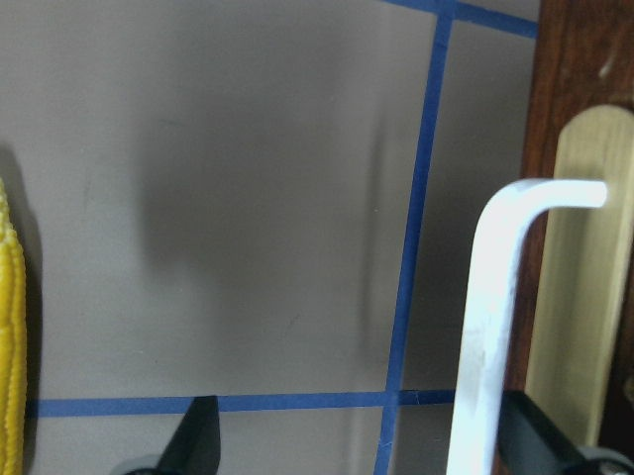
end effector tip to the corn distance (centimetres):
16.0
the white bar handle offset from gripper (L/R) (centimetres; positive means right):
4.2
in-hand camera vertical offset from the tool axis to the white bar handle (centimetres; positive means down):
-7.2
